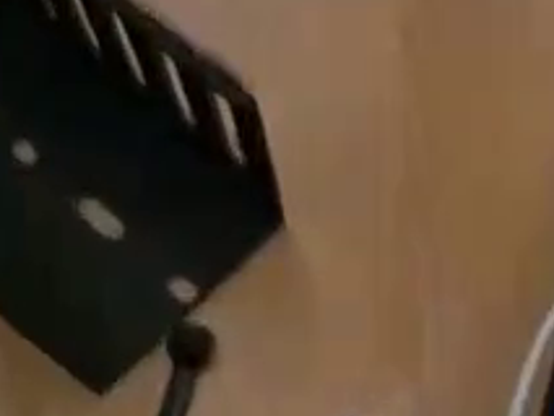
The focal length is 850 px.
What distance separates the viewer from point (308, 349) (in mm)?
167

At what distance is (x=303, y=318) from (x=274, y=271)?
0.01 metres

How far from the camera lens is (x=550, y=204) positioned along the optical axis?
0.18 metres

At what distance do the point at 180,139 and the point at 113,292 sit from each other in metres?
0.04

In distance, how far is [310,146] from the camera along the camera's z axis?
191 millimetres

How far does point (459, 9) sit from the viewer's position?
0.21 metres

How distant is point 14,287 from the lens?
179mm

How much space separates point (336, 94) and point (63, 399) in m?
0.09

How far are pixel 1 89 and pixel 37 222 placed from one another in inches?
1.40

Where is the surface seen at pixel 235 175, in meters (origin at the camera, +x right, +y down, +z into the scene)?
(-0.008, -0.006, 0.182)

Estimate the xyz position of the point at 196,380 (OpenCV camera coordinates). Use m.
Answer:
(-0.015, 0.034, 0.167)

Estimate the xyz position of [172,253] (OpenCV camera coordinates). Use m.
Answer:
(-0.020, 0.010, 0.177)

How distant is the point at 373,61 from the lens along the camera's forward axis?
20.1cm

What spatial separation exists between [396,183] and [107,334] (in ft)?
0.22

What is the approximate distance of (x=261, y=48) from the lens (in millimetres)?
207

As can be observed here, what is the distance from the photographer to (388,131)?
0.19m

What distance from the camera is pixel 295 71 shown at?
0.20 meters

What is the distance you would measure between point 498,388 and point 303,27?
100 mm
